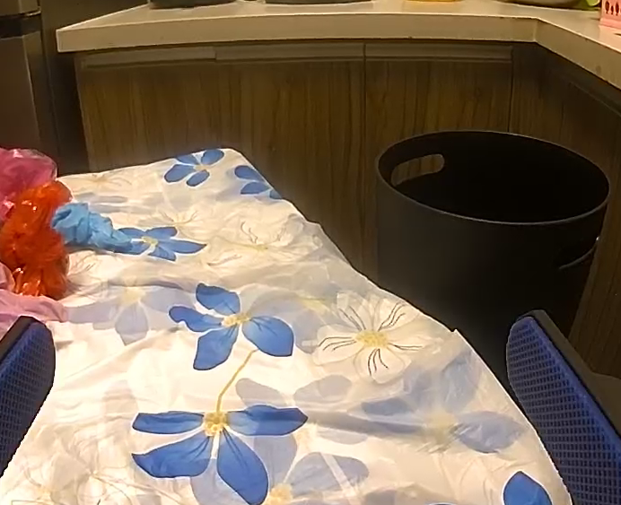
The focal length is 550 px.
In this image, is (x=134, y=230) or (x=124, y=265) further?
(x=134, y=230)

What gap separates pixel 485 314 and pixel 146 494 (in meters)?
0.292

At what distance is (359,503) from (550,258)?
241 mm

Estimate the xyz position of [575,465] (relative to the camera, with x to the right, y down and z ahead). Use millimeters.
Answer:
(47, 39, 86)

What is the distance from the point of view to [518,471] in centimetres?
30.2

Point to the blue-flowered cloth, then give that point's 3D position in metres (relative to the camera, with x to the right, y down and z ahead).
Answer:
(280, 390), at (-0.019, 0.093, 0.364)

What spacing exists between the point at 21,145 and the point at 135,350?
83.0cm

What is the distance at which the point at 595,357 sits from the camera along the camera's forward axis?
747 millimetres

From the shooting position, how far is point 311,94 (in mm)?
1060

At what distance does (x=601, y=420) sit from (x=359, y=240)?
3.744 feet

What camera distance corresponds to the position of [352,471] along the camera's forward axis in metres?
0.310

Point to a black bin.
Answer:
(491, 211)

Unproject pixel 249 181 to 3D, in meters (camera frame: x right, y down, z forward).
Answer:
(-0.075, -0.086, 0.672)

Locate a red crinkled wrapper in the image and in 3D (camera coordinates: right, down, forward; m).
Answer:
(34, 242), at (-0.214, -0.002, 0.396)

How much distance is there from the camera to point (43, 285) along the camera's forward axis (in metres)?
0.406

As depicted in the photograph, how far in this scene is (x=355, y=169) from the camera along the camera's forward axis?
3.722ft

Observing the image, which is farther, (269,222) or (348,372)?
(269,222)

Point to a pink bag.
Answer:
[7,171]

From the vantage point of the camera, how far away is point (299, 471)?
312 mm

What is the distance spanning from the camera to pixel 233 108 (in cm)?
108.5

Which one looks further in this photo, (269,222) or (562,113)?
(562,113)
